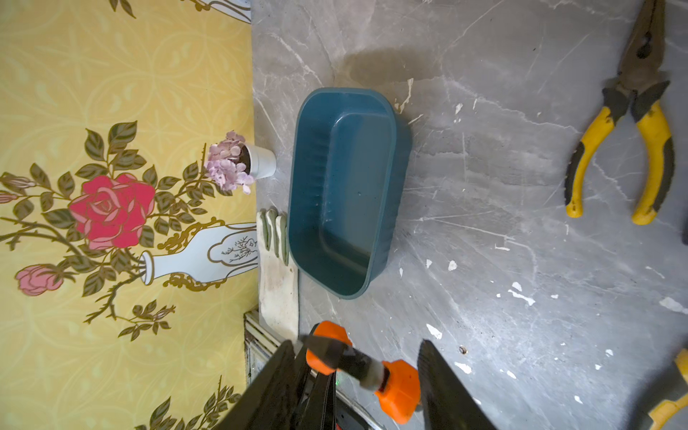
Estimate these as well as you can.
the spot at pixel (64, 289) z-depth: 39.2 centimetres
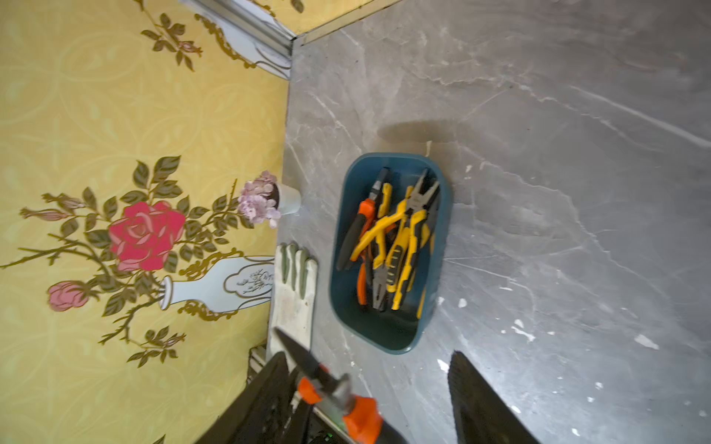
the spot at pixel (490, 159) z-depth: 31.4 centimetres
